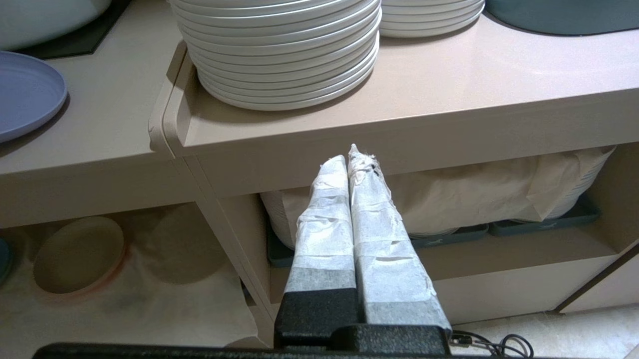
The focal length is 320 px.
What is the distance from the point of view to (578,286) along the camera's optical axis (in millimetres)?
889

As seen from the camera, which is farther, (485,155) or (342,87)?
(485,155)

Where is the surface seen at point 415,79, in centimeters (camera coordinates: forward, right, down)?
(38.6, 11.2, -12.5)

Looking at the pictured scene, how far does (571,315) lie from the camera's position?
3.243 feet

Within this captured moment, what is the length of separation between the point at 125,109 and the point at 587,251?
966 millimetres

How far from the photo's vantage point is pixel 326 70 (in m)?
0.33

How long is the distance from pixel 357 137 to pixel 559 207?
59.6 cm

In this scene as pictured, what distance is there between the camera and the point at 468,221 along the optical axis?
69.4cm

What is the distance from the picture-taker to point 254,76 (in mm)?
320

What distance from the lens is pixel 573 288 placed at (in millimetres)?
889

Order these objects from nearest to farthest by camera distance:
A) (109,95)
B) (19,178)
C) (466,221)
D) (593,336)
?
(19,178) → (109,95) → (466,221) → (593,336)

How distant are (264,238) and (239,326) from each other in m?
0.20

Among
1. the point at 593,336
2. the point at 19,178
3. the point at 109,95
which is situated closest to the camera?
the point at 19,178

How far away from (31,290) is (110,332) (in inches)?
8.08

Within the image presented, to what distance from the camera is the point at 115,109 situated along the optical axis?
0.39 m

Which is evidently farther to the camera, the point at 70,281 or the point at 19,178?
the point at 70,281

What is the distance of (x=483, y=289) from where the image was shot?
788 millimetres

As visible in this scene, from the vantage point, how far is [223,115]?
1.197 feet

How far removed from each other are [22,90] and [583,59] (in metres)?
0.74

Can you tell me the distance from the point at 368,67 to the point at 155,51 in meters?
0.34

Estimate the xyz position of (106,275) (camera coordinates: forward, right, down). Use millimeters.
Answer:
(687, -470, 201)

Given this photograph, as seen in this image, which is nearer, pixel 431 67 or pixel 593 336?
pixel 431 67

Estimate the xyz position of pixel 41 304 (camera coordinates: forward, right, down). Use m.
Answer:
(0.673, -0.599, 0.259)
